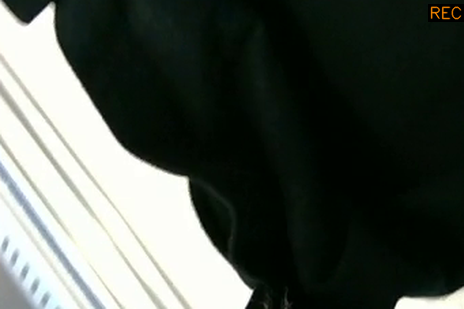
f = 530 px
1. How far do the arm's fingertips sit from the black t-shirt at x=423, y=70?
around 0.074 meters
